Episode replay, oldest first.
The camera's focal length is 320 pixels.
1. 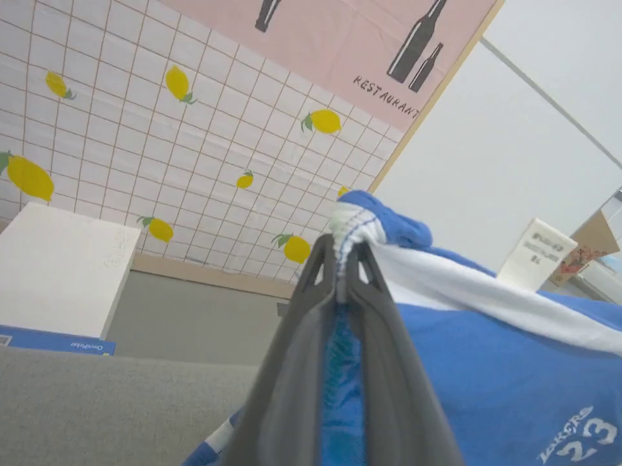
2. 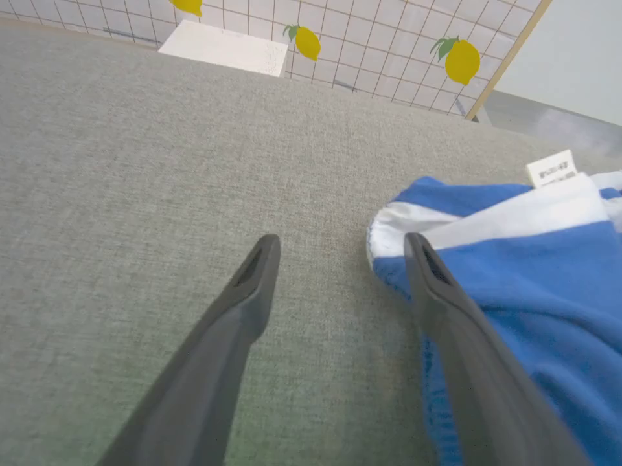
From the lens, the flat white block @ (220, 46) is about 60.7 centimeters away.
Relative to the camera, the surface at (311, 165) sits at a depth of 17.1 centimeters.
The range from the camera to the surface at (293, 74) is 70.3 centimeters.
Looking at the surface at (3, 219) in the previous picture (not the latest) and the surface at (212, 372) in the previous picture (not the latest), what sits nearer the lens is the surface at (212, 372) in the previous picture (not the latest).
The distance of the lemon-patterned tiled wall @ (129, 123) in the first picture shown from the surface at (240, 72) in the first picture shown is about 22.9 centimeters.
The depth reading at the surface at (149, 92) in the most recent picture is 18.4 centimeters.
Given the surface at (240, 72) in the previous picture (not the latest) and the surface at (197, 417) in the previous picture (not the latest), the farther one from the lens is the surface at (240, 72) in the previous picture (not the latest).
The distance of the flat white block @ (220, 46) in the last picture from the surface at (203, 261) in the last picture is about 62.5 centimeters.
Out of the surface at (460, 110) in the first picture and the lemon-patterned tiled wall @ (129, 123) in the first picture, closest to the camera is the lemon-patterned tiled wall @ (129, 123) in the first picture.
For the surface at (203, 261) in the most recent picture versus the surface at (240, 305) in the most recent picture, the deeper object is the surface at (203, 261) in the most recent picture.
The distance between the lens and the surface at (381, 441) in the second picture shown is 10.4 centimeters.
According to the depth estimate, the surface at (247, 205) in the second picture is 14.7 centimeters from the camera.
